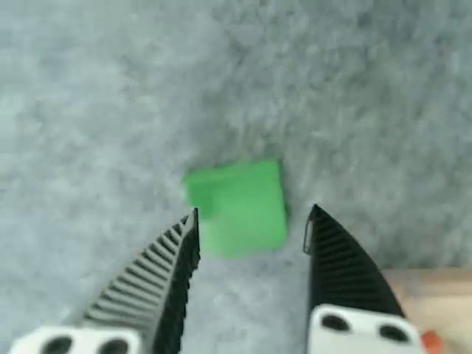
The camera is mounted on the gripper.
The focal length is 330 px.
Estimate the green square's real width, not how big it looks in the image. Roughly is fine.

33 mm

Estimate how far the tray at (431, 283) lies from the green square at (237, 207) in the physical scene. Roughly is fine.

93 mm

